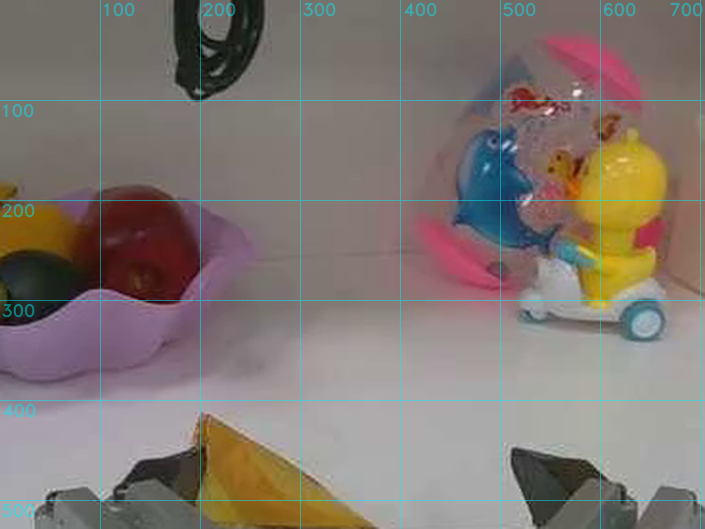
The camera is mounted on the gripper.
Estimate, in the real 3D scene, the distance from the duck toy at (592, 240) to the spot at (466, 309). About 0.091 metres.
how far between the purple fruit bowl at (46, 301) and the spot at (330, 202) Estimated: 0.260 metres.
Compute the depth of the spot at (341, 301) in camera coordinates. Looks like 0.504 metres.
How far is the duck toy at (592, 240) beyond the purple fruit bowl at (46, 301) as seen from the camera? Just about 0.099 metres.
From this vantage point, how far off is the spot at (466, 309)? Roughly 0.501 metres.
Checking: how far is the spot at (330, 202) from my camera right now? The camera is 0.580 metres from the spot at (330, 202).
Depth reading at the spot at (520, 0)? The camera is 0.573 metres from the spot at (520, 0).
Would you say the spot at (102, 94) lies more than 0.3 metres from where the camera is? Yes.
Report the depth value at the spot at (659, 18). 0.614 metres, roughly.
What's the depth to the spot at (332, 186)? Its depth is about 0.577 metres.
